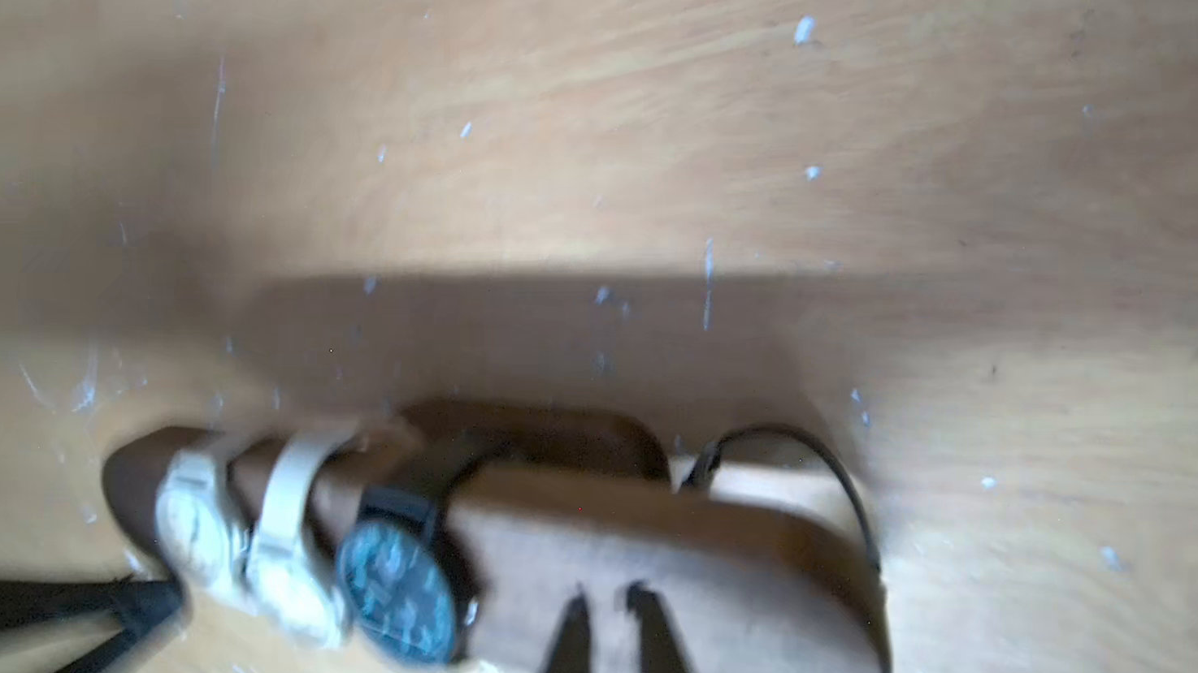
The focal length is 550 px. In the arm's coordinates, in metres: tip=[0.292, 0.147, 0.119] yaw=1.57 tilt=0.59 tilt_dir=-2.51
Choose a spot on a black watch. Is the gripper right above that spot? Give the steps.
Black watch: pixel (403, 573)
Where the gripper would land: (646, 563)
Error right in the image: about -0.061 m
Error up in the image: about -0.010 m
Image right, in the arm's axes = (cos(yaw), sin(yaw)) = (cos(1.57), sin(1.57)) = (0.001, 1.000)
Image up, in the arm's axes = (-sin(yaw), cos(yaw)) = (-1.000, 0.001)
Move = error right * image right + error up * image up = -0.061 * (0.001, 1.000) + (-0.010) * (-1.000, 0.001) = (0.010, -0.061) m
Target = tip + move = (0.292, 0.147) + (0.010, -0.061) = (0.302, 0.086) m
Length of the move = sqrt(0.010^2 + (-0.061)^2) = 0.062 m
Lined up (within 0.02 m)? 0.062 >= 0.02, so no
